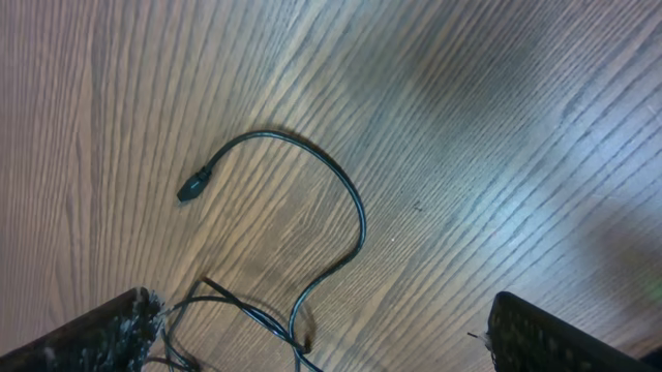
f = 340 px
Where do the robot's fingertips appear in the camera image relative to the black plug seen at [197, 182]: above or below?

Below

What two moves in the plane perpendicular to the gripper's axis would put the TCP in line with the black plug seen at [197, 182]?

Left 10.7 centimeters, down 4.0 centimeters

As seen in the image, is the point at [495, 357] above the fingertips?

No

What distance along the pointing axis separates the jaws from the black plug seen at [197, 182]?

Approx. 17.5 centimeters

